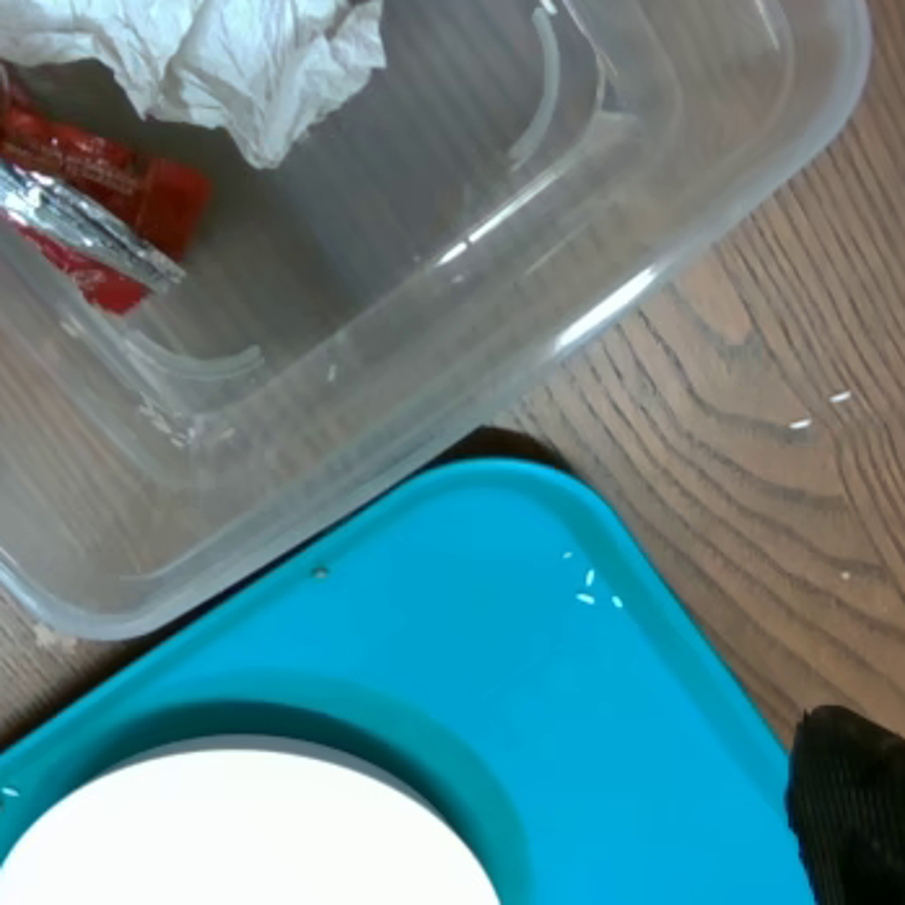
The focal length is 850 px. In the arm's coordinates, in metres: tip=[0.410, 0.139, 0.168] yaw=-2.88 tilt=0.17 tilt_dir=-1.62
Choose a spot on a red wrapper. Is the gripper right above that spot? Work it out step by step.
Red wrapper: pixel (110, 167)
Going straight down, the gripper lands at: (363, 386)
Offset right in the picture ~ -0.064 m
Offset up in the picture ~ 0.064 m
Picture right, in the arm's axes = (cos(yaw), sin(yaw)) = (cos(-2.88), sin(-2.88)) = (-0.966, -0.259)
Picture up, in the arm's axes = (-sin(yaw), cos(yaw)) = (0.259, -0.966)
Move = offset right * picture right + offset up * picture up = -0.064 * (-0.966, -0.259) + 0.064 * (0.259, -0.966) = (0.078, -0.045) m
Target = tip + move = (0.410, 0.139) + (0.078, -0.045) = (0.488, 0.094) m
Distance to move = sqrt(0.078**2 + (-0.045)**2) = 0.090 m
Lined up (within 0.02 m)? 0.090 >= 0.02, so no
